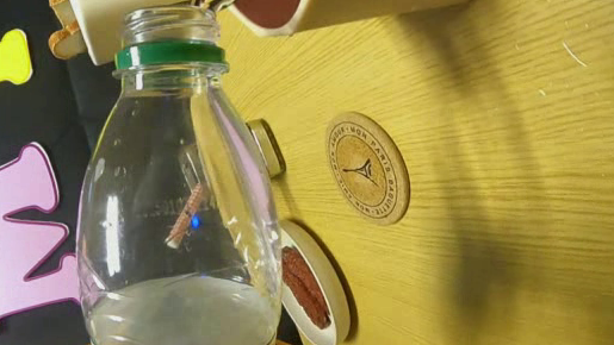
I want to know how far the point at column 175, row 183 is from the point at column 17, row 207. Measure in centimeters. A rough figure will do.
Answer:
68
Looking at this photo, what's the depth of the point at column 428, row 240 (centimeters)? A rough figure will do.
Answer:
30
Between the point at column 390, row 192 and the point at column 428, row 240, how far is it (centimeters)? A rough figure will do.
Answer:
5
